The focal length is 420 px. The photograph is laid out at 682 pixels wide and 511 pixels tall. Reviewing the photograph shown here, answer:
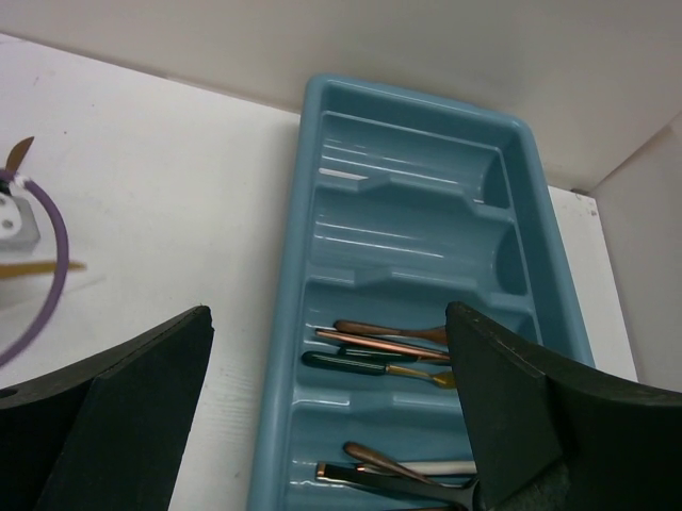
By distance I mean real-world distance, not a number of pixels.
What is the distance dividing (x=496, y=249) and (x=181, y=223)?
1.223 ft

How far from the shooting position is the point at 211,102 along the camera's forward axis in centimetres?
56.7

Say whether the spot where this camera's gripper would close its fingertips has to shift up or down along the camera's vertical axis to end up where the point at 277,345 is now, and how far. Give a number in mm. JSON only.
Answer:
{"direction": "down", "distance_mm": 48}

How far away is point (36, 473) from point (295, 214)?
0.338 metres

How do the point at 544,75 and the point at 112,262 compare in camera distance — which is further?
the point at 544,75

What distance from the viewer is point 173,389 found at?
114 millimetres

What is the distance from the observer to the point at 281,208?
50.6 centimetres

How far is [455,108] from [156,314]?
422 millimetres

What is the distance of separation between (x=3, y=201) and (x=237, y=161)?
0.910 ft

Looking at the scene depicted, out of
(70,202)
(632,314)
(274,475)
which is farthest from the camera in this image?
(632,314)

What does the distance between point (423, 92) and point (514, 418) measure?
53.4 cm

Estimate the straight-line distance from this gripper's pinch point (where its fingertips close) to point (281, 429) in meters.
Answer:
0.185

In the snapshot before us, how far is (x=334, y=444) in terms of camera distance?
0.371 m

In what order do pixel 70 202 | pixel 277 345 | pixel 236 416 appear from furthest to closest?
pixel 70 202 → pixel 236 416 → pixel 277 345

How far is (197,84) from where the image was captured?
1.893ft

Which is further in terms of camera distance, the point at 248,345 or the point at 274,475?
the point at 248,345

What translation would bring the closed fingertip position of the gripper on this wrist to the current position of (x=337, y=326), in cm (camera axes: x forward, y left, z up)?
(27.8, 0.1, -5.0)

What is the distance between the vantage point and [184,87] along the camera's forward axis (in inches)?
22.40

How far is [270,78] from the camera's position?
22.03 inches

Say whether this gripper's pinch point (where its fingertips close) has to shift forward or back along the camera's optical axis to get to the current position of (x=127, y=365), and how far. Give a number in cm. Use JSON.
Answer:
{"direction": "back", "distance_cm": 5.8}

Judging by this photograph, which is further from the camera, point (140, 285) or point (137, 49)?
point (137, 49)

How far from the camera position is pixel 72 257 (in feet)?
1.377

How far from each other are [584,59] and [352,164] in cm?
29.9

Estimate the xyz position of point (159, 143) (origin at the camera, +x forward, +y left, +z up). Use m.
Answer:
(0.514, 0.226, 0.141)

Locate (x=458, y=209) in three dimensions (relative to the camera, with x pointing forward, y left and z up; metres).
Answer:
(0.492, -0.135, 0.057)

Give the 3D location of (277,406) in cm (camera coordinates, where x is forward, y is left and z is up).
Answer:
(30.2, 4.7, -10.6)

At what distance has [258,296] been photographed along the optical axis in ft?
1.456
